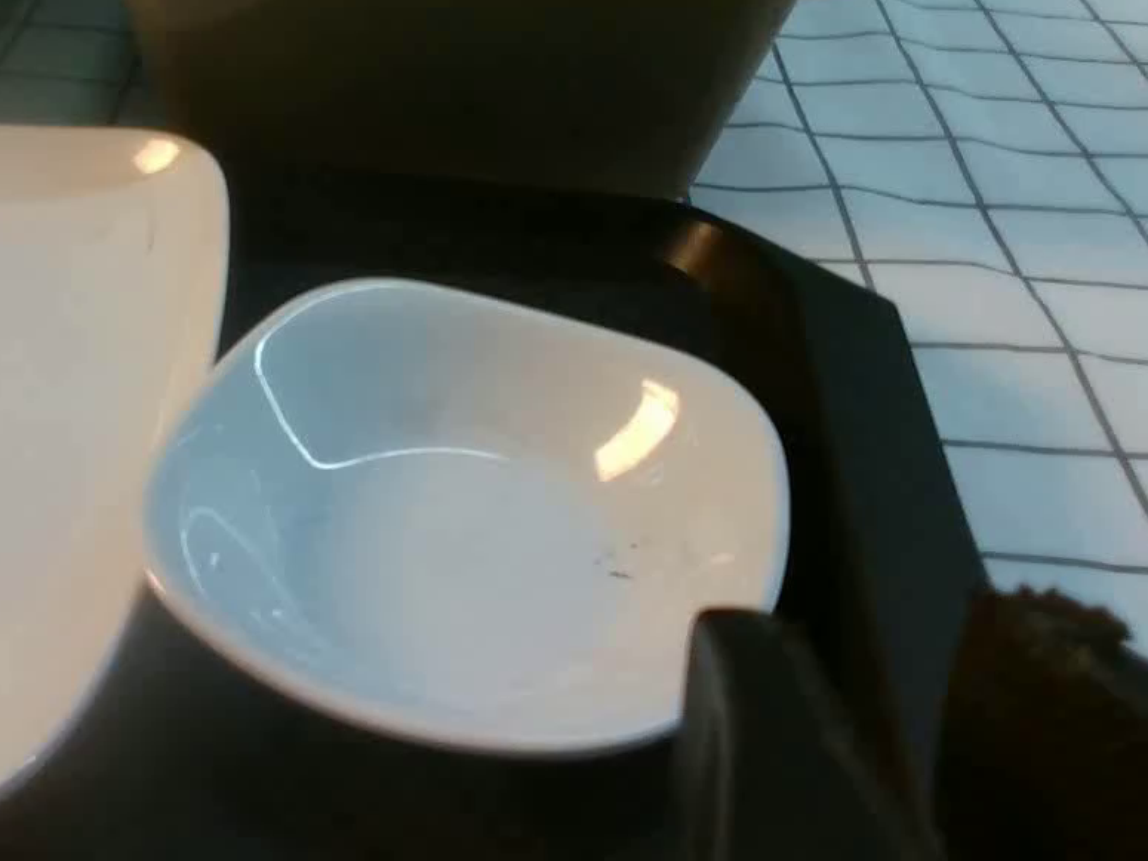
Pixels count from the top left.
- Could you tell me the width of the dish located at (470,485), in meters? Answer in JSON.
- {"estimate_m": 0.128}
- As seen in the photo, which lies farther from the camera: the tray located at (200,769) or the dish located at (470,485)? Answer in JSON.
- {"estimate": "dish"}
